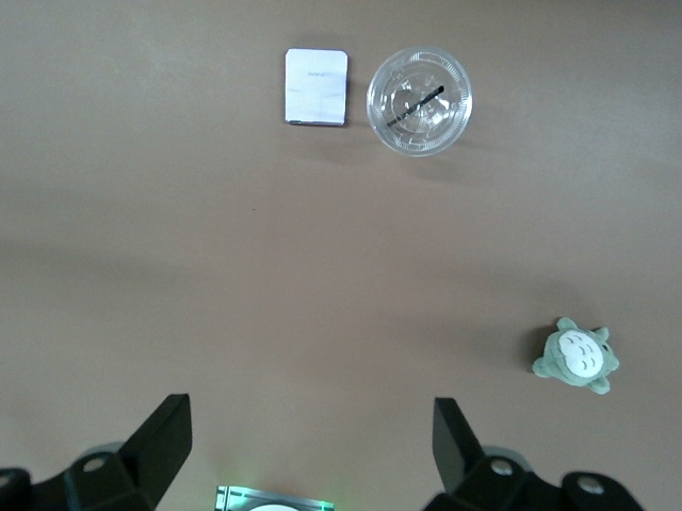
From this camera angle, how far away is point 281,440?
0.655m

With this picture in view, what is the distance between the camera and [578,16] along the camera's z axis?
19.32 inches

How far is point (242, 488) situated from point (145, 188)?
0.505 m

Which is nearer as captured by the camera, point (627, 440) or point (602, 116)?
point (602, 116)

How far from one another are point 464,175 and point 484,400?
34.5cm

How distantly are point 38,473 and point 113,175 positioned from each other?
0.529 metres

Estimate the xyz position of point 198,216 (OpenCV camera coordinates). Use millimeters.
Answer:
(-198, -55, 562)

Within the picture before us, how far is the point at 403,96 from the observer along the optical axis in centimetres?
40.2

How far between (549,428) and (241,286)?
0.522m

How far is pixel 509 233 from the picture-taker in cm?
56.2

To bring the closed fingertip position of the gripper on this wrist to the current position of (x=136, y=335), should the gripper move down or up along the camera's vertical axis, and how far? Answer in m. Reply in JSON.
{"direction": "down", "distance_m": 0.058}

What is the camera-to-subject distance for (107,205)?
0.560 meters

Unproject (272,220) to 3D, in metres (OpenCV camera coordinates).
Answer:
(-0.097, -0.049, 0.562)

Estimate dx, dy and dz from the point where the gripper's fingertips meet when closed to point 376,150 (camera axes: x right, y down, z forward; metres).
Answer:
(0.054, -0.198, 0.373)

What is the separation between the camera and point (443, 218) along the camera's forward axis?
1.830 ft

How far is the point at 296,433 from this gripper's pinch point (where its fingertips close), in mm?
540

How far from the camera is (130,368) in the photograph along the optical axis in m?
0.626

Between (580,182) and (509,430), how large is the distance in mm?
389

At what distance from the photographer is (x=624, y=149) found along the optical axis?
0.530 metres

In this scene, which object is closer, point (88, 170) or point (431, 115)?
point (431, 115)

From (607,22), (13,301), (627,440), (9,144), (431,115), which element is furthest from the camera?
(627,440)

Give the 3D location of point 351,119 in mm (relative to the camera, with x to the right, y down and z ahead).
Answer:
(9, -176, 527)

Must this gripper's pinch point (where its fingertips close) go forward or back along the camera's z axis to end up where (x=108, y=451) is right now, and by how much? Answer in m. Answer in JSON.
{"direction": "back", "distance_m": 0.054}

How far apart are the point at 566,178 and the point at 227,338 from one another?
0.521 meters

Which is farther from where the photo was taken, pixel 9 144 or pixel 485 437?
pixel 485 437

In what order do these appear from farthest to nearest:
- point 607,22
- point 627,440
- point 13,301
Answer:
point 627,440
point 13,301
point 607,22

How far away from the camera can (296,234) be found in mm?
566
